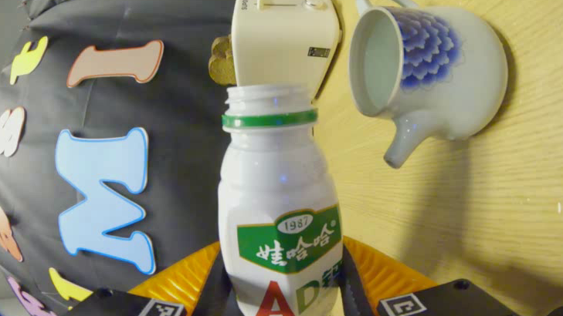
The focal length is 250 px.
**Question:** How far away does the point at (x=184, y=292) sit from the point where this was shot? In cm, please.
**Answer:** 8.5 cm

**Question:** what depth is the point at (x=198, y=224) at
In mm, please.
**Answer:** 493 mm

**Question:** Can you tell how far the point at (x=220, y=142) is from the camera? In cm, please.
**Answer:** 52.0 cm

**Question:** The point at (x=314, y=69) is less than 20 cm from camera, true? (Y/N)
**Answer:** N

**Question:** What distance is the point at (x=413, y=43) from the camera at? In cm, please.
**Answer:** 7.4 cm

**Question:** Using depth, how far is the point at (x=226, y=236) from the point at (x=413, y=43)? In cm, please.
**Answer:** 11.7 cm

